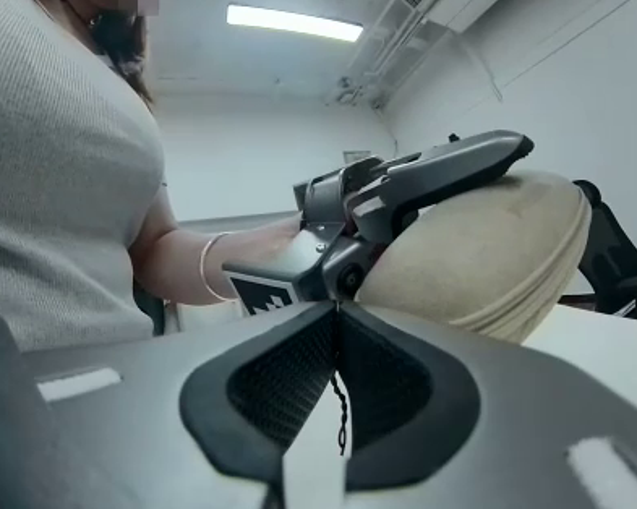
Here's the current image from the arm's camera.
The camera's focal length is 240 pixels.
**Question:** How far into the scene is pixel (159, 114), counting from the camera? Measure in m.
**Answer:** 2.256m.

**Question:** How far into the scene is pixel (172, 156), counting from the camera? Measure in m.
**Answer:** 2.323m.

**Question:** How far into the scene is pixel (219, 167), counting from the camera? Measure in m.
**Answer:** 2.470m.

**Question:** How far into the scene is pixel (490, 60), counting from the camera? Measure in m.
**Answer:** 1.458m.

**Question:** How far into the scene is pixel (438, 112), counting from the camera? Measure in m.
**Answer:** 2.220m.

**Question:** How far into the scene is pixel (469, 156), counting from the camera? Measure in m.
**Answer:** 0.095m.

